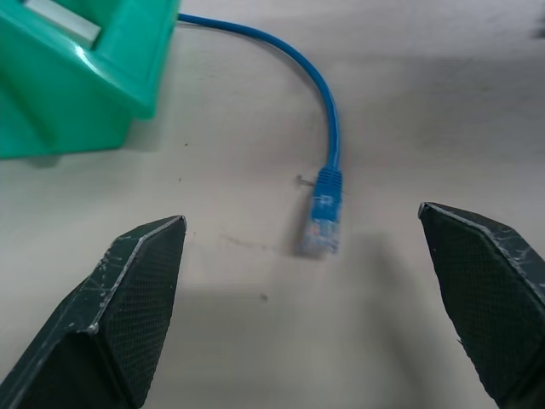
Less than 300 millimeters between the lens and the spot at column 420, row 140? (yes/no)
Yes
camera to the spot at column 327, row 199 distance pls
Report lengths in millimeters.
120 millimeters
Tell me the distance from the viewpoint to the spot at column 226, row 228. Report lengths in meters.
0.123 meters
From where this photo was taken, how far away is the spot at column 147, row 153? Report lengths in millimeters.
151 millimeters
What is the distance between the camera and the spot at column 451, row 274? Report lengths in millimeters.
83 millimeters
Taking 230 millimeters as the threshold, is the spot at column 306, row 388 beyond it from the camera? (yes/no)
No
